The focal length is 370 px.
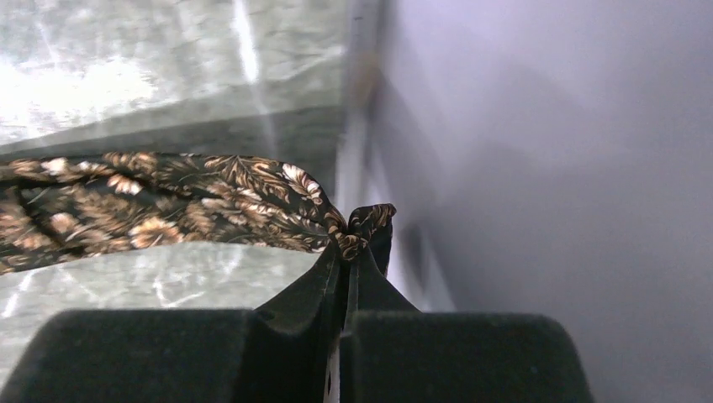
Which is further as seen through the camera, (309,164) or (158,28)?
(309,164)

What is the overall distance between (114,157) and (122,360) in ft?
0.512

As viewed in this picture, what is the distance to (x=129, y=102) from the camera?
0.477 feet

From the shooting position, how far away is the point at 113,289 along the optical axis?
21.2cm

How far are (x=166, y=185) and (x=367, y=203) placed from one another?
0.328ft

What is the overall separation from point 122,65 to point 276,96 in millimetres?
57

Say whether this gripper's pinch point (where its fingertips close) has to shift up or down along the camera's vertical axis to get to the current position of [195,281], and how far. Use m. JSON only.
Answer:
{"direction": "down", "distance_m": 0.031}

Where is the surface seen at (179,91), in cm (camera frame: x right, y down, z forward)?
(-7.4, -4.4, 14.6)

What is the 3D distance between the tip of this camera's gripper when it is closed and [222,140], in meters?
0.075

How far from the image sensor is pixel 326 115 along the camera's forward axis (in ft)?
0.544

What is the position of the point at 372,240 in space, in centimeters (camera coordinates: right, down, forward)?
(0.3, 1.5, 13.0)

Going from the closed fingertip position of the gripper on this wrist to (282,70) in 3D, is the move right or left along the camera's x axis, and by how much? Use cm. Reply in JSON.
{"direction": "left", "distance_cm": 2.7}

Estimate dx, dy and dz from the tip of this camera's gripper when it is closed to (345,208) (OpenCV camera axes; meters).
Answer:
(-0.004, -0.014, 0.055)

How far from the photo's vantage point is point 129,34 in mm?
130

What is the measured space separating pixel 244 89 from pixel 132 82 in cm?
4.2

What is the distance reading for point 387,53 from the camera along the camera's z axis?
0.151 m

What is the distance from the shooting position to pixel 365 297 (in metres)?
0.084

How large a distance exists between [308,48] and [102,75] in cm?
7.8

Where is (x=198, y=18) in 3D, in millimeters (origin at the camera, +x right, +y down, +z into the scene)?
(-60, -66, 131)

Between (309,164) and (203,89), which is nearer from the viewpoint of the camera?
(203,89)

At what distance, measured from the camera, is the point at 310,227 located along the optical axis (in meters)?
0.156

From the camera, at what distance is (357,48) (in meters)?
0.149

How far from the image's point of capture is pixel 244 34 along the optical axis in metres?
0.137

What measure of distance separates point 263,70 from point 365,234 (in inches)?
3.11
